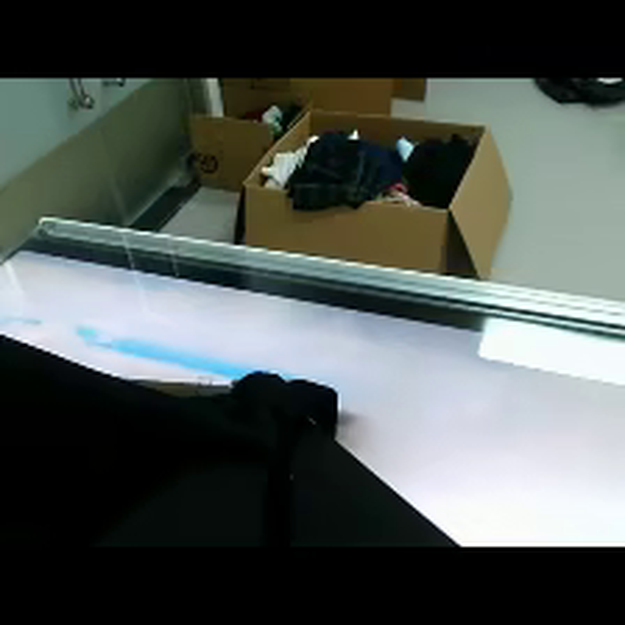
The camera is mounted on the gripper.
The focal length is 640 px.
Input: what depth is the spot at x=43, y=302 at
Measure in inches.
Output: 49.3 inches.
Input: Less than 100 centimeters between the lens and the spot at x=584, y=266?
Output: Nope.
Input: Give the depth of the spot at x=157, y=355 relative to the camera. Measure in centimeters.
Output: 108.3 centimeters.
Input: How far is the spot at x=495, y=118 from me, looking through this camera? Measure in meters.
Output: 2.597 meters.
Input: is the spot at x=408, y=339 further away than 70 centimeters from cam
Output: Yep.
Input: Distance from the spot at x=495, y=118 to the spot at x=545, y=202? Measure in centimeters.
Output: 61.9 centimeters.
